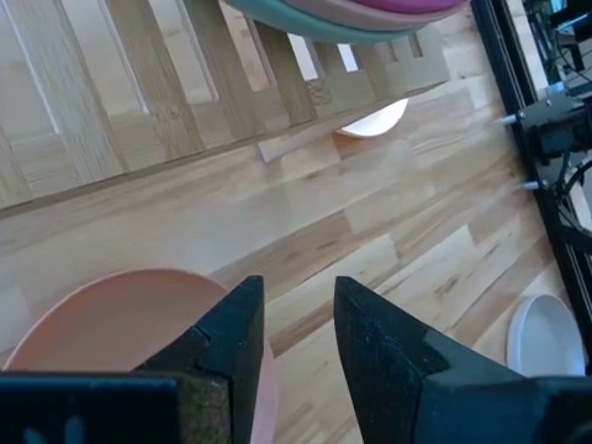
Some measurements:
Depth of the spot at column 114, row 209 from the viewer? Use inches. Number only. 10.7
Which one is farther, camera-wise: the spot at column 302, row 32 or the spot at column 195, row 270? spot at column 195, row 270
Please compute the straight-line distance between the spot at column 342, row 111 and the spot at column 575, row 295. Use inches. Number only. 26.5
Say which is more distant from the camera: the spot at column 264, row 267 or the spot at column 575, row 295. spot at column 575, row 295
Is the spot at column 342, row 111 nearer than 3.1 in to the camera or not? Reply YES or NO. NO
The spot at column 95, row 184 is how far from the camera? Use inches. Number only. 4.5
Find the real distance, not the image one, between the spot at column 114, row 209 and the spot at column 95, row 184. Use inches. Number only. 6.8
